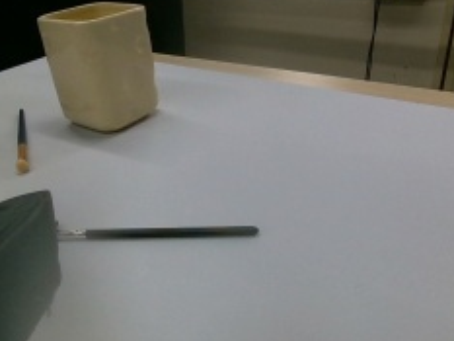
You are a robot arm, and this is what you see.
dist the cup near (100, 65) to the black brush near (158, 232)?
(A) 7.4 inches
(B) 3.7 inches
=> A
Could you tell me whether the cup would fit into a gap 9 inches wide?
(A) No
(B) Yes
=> B
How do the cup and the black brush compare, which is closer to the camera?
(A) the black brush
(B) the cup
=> A
